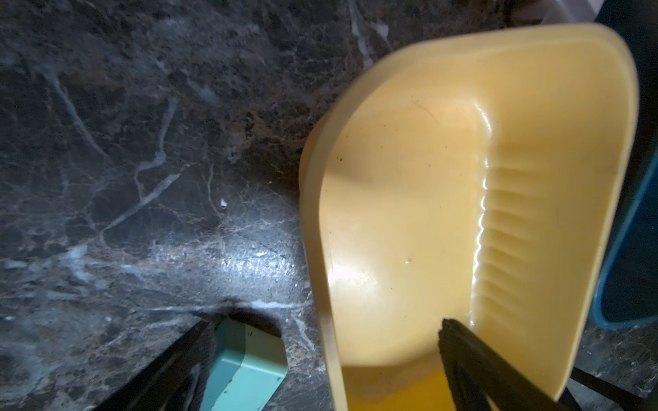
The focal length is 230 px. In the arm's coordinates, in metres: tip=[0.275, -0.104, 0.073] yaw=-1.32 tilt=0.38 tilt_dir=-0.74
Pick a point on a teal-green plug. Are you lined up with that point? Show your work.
Teal-green plug: at (245, 366)
Going straight down, the gripper lands at: (324, 331)
Error right in the image ≈ -0.035 m
Error up in the image ≈ -0.044 m
Image right, in the arm's axes = (cos(yaw), sin(yaw)) = (cos(-1.32), sin(-1.32)) = (0.248, -0.969)
Image up, in the arm's axes = (-sin(yaw), cos(yaw)) = (0.969, 0.248)
Move = error right * image right + error up * image up = -0.035 * (0.248, -0.969) + (-0.044) * (0.969, 0.248) = (-0.051, 0.023) m
Target = tip + move = (0.275, -0.104) + (-0.051, 0.023) = (0.224, -0.081) m
Length of the move = sqrt((-0.051)^2 + 0.023^2) = 0.056 m
Lined up (within 0.02 m)? 0.056 >= 0.02, so no
